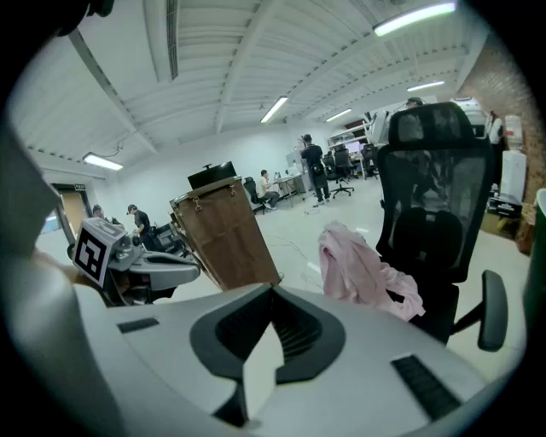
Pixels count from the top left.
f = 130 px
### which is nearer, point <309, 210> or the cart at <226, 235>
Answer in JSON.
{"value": "cart at <226, 235>"}

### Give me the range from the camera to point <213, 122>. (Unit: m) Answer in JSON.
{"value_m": 2.84}

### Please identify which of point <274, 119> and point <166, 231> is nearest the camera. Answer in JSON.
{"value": "point <166, 231>"}

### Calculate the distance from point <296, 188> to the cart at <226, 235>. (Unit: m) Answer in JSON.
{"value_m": 4.12}

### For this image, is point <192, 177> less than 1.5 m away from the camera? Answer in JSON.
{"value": false}

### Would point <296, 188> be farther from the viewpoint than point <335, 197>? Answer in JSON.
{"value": true}

